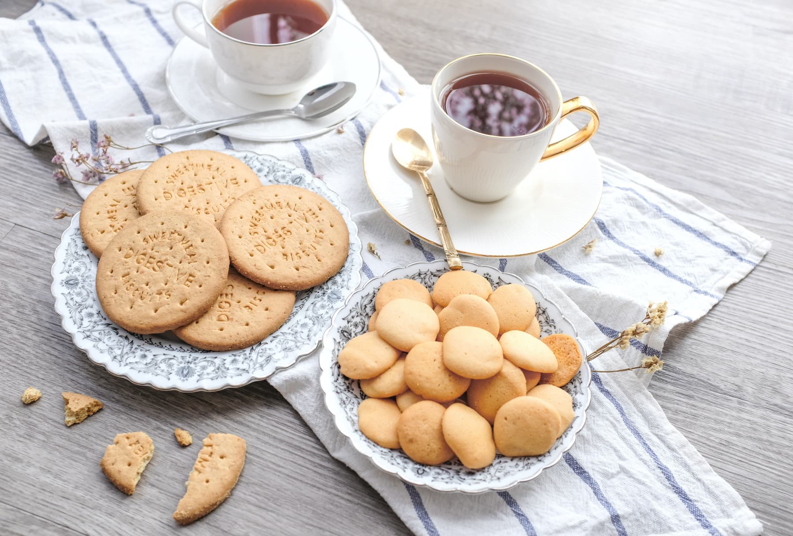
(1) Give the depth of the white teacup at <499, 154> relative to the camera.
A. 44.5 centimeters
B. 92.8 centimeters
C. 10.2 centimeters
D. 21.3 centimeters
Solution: A.
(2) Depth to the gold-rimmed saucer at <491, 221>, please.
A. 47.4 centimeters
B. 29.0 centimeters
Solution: A.
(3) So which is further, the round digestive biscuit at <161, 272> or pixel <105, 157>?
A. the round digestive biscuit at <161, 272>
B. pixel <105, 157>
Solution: B.
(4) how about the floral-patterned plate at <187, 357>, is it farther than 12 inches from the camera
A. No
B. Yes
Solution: B.
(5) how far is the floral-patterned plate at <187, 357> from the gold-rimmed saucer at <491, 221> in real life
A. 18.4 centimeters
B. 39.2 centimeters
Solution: A.
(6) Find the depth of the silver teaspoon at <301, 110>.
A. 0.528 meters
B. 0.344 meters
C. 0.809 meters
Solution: A.
